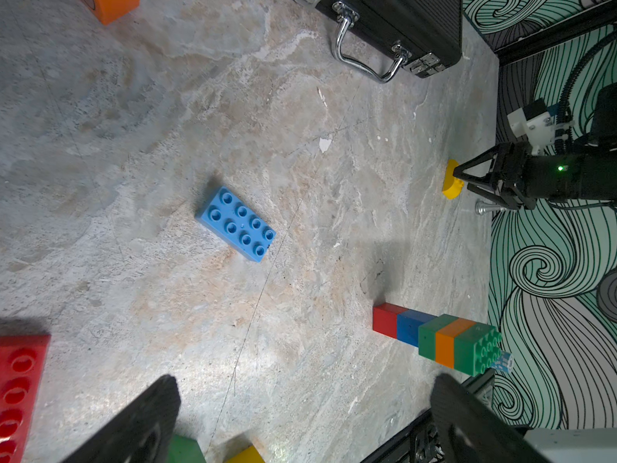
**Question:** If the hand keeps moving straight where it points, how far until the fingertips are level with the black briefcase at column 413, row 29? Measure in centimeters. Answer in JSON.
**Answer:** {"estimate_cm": 31.9}

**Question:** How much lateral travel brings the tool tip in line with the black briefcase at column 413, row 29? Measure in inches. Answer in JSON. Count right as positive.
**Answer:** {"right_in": 5.1}

